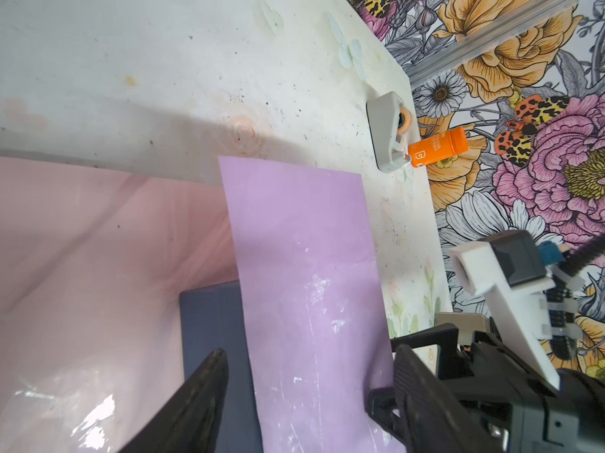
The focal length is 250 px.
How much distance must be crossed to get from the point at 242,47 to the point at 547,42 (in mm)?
723

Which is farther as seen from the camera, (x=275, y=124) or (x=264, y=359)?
(x=275, y=124)

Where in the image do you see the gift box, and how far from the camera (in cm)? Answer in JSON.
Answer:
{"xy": [210, 334], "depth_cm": 14.9}

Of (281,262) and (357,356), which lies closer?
(281,262)

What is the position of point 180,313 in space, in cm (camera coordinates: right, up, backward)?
(-7.6, -5.1, -16.7)

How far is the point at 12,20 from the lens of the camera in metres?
0.13

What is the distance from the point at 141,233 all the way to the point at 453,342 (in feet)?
0.82

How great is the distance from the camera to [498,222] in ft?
2.01

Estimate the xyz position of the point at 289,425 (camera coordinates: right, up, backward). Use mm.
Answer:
(-6, -88, -124)

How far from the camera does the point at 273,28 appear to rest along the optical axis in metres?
0.29

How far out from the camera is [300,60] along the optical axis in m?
0.32

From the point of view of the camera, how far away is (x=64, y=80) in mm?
144

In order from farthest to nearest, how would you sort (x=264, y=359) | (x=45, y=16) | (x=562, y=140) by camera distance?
(x=562, y=140), (x=45, y=16), (x=264, y=359)

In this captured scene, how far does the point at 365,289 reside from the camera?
19.0 centimetres

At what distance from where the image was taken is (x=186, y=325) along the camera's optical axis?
16.2cm

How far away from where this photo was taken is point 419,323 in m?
0.45

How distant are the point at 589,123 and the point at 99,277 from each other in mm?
833

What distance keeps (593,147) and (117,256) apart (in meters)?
0.81
